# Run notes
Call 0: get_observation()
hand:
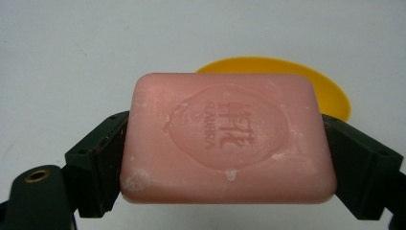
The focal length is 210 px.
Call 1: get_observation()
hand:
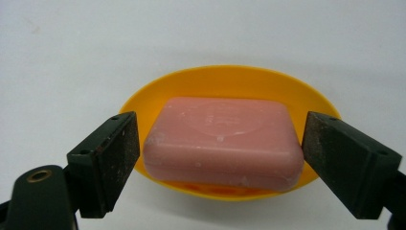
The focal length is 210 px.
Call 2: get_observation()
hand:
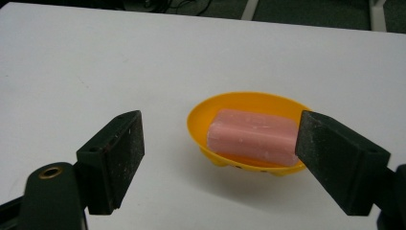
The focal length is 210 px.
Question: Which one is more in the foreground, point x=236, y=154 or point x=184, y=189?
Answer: Point x=236, y=154.

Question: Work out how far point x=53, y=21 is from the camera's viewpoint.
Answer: Approx. 16.4 inches.

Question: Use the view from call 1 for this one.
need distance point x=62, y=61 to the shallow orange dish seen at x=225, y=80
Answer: Approx. 7.1 inches.

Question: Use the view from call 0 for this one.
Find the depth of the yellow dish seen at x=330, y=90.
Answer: Approx. 6.5 inches.

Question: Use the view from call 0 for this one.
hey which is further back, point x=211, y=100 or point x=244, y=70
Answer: Point x=244, y=70.

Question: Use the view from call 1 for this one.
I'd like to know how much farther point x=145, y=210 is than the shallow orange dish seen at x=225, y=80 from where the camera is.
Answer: Approx. 1.1 inches.

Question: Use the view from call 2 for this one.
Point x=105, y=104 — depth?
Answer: Approx. 11.6 inches.

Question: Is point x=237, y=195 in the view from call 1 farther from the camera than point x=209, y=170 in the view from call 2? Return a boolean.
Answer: False

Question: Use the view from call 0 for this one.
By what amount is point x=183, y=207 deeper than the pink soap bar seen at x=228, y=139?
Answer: Approx. 4.4 inches.

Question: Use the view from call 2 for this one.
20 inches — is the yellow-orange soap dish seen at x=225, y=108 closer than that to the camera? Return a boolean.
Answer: True

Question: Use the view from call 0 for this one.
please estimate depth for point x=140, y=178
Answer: Approx. 2.8 inches.

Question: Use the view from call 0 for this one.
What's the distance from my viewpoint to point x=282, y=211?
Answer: Approx. 6.9 inches.

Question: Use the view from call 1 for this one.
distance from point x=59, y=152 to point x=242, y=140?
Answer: Approx. 6.8 inches.

